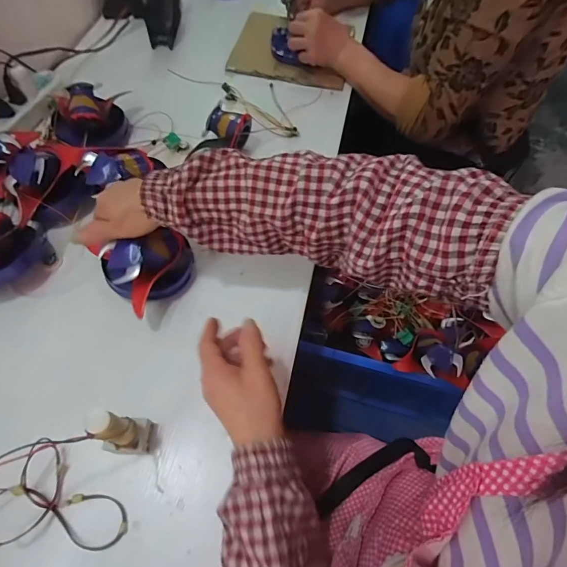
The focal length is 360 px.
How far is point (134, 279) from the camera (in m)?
0.396
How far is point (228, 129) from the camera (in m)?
0.537
